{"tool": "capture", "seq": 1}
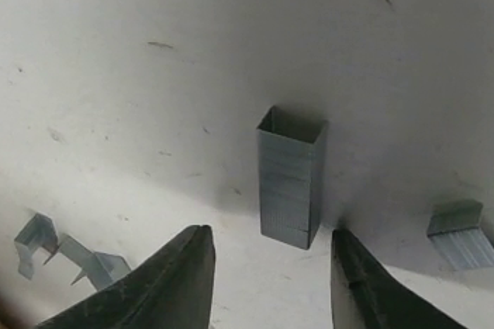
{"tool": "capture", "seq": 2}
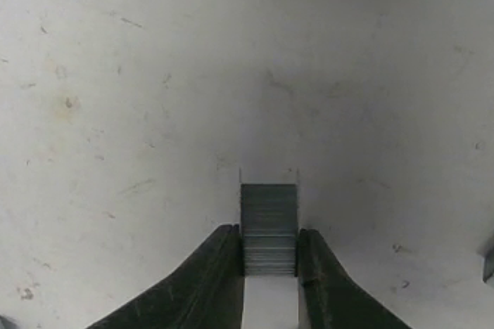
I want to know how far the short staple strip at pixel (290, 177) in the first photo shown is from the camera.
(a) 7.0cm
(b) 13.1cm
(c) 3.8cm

b

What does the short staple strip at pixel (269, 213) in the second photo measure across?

1.3cm

